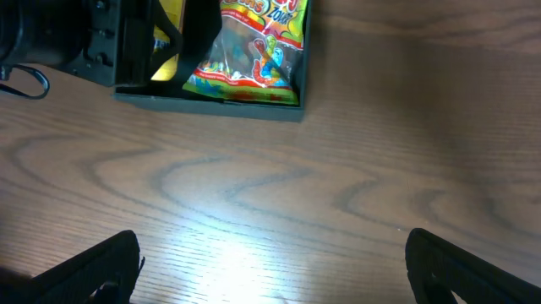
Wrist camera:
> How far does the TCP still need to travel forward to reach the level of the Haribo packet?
10 inches
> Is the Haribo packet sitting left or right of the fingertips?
left
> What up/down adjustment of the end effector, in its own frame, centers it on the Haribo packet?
1 inch up
